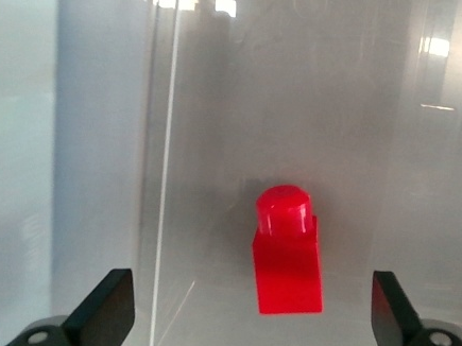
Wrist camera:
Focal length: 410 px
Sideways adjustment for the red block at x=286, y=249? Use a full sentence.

The side offset from the fingertips to the red block at x=286, y=249 works out to 1.4 cm to the right.

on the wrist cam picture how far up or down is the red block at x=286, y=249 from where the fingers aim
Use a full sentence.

From the hand camera's perspective, the red block at x=286, y=249 is offset from the gripper centerline by 0.8 cm up.

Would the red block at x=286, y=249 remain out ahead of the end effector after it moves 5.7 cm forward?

no

